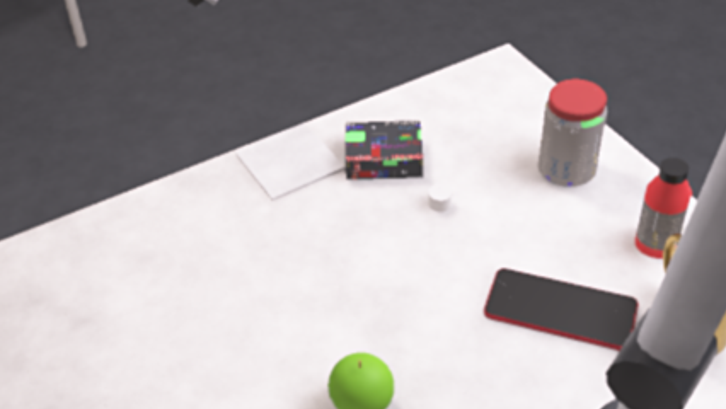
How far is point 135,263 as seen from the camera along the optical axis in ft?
4.080

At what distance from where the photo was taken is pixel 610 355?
112.7cm

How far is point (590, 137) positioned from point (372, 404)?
443 mm

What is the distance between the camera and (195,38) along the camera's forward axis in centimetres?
278.6

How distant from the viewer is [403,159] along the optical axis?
131.3cm

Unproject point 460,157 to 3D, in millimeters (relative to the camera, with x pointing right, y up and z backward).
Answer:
(128, 62, -1362)

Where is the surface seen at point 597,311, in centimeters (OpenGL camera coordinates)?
(25.8, -11.8, -116.0)

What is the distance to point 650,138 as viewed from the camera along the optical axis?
2.418 metres

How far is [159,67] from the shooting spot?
8.847ft

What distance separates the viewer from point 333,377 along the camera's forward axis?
105.0 cm

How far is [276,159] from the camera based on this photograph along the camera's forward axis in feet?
4.474

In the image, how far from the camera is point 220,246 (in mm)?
1260

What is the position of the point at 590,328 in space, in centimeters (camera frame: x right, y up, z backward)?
(24.7, -13.5, -114.3)
